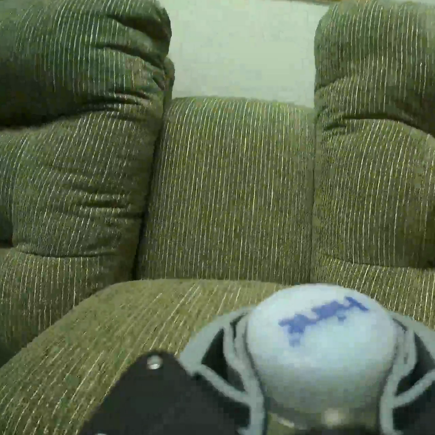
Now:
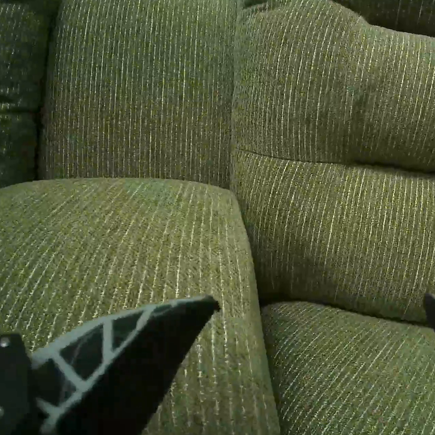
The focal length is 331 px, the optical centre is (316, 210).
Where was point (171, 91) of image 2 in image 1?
[261, 201]
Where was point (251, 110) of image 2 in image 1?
[334, 219]
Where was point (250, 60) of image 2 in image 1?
[332, 176]
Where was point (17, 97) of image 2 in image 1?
[127, 203]
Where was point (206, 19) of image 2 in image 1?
[290, 138]
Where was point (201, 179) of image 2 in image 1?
[285, 280]
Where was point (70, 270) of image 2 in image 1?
hidden
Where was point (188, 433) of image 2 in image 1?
out of view
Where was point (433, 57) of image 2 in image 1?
out of view
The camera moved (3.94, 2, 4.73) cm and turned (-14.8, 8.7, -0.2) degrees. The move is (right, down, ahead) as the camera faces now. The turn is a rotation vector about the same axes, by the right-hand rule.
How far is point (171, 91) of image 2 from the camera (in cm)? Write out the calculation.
In image 1: (261, 201)
Lens distortion: too large to triangulate
Depth by eye ≈ 49.2 cm
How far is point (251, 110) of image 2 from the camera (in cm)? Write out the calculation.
In image 1: (334, 219)
Lens distortion: small
With the camera's turn undone = (334, 219) rotated by (14.8, -8.7, 0.2) degrees = (283, 132)
Parallax in x = 283 - 251 = 32 px
Pixels from centre = 283 - 316 = -33 px
Depth = (focal length × move right - pixels from centre × move ahead) / parallax = (331 × 3.94 - (-33) × 4.73) / 32 = (1304.14 - (-156.09)) / 32 = 1460.23 / 32 = 45.6 cm
